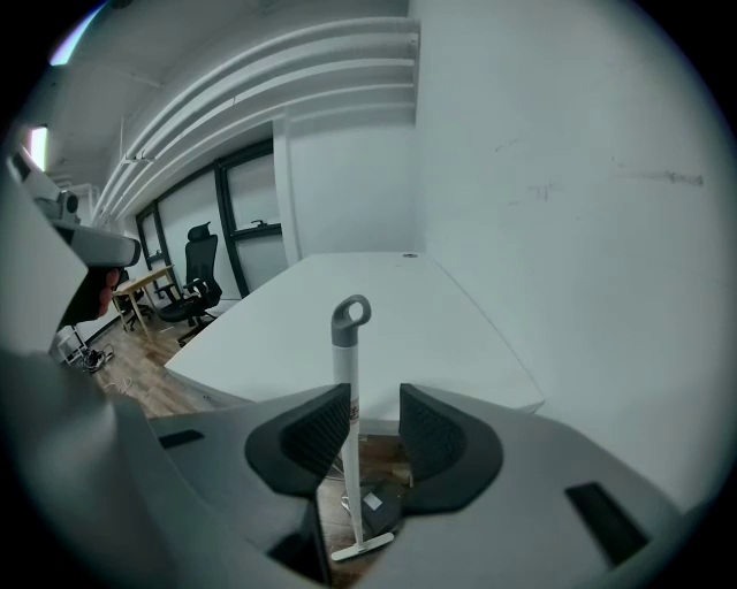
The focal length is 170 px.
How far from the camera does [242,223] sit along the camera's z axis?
1.62 meters

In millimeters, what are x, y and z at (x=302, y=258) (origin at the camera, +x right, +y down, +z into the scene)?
(-602, -344, 1443)

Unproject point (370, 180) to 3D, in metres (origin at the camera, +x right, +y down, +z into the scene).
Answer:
(-0.006, -0.852, 1.119)

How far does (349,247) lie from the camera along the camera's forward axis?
1364 millimetres

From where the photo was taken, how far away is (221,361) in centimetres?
22.7

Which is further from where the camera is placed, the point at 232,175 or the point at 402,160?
the point at 232,175

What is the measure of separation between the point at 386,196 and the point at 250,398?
1.34 meters

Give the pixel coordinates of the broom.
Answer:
(343, 357)

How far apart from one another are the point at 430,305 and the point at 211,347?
17.78 inches

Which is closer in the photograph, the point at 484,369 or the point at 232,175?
the point at 484,369

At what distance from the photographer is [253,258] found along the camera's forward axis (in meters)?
1.77

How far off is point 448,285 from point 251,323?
1.615ft

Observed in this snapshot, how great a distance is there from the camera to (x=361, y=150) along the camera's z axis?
1.02m

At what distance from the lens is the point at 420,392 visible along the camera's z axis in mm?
93

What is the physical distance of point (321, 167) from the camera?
109.4 centimetres

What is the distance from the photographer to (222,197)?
141.2 cm

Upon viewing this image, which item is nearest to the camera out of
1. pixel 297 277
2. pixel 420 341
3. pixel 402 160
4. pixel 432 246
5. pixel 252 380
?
pixel 252 380

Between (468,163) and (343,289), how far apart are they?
0.46 m
